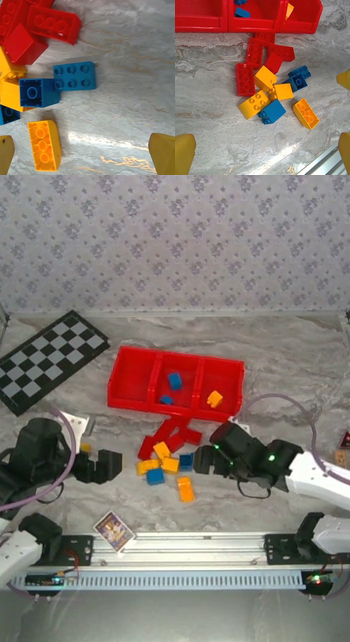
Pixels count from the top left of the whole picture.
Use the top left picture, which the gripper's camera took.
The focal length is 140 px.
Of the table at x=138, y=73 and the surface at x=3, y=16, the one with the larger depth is the surface at x=3, y=16.
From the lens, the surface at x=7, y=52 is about seven inches away.
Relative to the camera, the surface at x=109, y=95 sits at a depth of seven inches.
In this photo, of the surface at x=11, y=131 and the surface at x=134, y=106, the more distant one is the surface at x=11, y=131.
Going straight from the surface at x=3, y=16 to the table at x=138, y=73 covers seven inches.
